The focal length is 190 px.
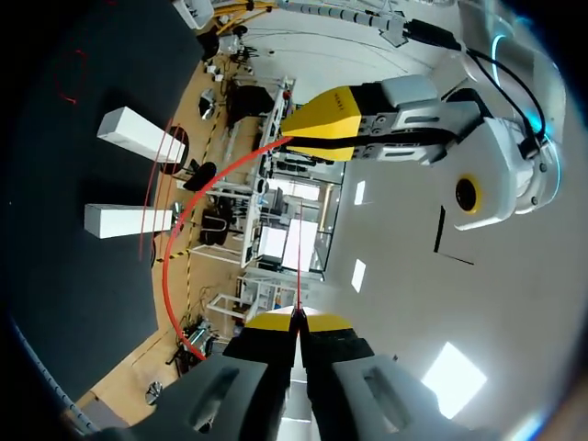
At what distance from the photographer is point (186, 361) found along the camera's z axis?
1799 mm

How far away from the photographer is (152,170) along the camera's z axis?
0.488 metres

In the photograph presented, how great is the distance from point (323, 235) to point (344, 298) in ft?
8.760

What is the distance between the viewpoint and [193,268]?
7.336 feet

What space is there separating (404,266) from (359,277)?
1593 millimetres

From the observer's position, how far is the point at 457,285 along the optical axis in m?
1.150

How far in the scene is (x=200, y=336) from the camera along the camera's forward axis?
2.085 m

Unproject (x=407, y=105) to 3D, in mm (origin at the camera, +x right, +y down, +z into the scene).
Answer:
(59, -65, 78)

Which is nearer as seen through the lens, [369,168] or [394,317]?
[394,317]

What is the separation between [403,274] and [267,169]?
2.081 m

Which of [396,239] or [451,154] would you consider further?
[396,239]

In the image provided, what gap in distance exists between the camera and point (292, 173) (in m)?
6.180

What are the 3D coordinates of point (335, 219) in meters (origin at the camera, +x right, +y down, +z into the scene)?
(1.214, -0.188, 6.290)

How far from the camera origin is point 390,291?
2347mm

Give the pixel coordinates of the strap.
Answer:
(166, 267)

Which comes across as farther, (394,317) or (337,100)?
(394,317)

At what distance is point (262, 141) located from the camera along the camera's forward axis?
1.939m

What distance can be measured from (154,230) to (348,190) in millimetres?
6042
